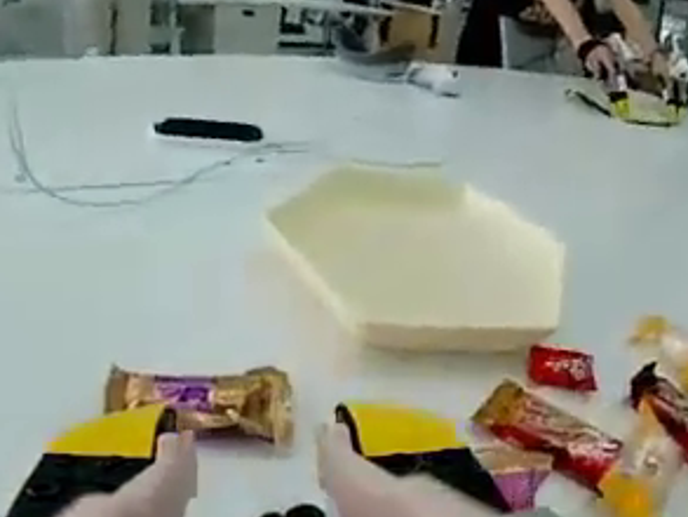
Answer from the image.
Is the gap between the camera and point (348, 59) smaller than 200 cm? yes
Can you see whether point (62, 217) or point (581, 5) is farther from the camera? point (581, 5)
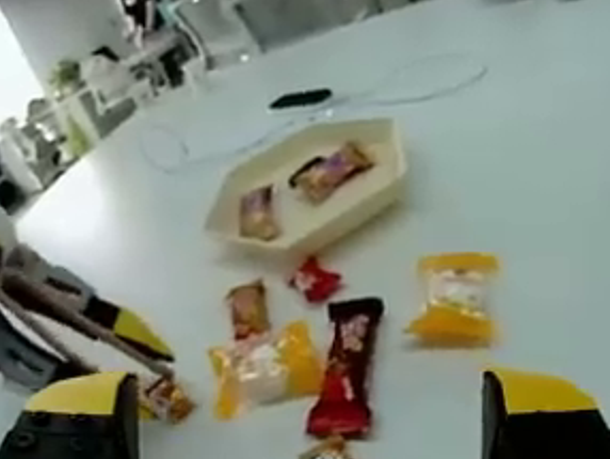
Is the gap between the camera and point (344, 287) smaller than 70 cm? yes
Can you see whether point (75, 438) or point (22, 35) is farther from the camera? point (22, 35)
